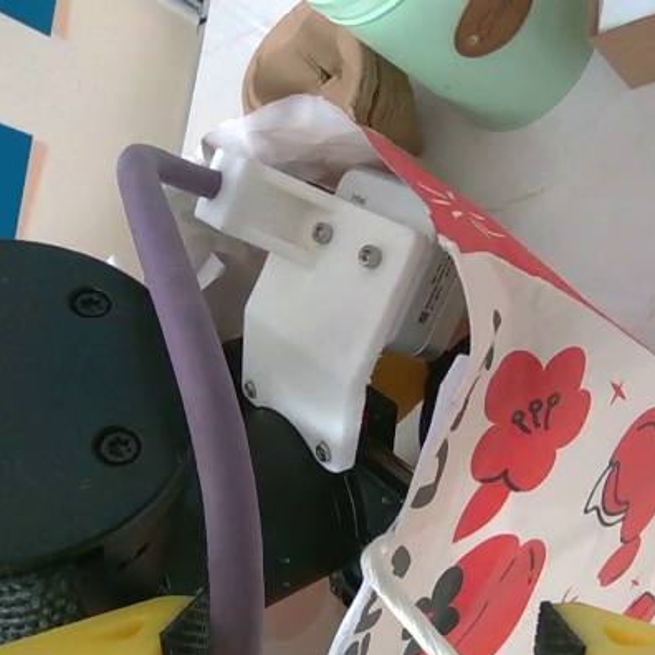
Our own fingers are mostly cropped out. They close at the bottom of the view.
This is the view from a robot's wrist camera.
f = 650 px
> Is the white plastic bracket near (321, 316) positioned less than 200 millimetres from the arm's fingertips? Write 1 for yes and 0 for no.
1
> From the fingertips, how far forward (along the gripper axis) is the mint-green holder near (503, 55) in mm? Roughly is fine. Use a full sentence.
Along the tool axis, the mint-green holder near (503, 55) sits beyond the tool tip by 336 millimetres.
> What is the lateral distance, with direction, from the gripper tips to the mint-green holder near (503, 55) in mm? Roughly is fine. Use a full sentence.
Taken left-right from the claw, the mint-green holder near (503, 55) is located 72 millimetres right.
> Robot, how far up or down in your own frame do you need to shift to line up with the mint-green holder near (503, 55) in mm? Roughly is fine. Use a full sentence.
To line the gripper up with the mint-green holder near (503, 55) in its own frame, it must move 81 millimetres up.
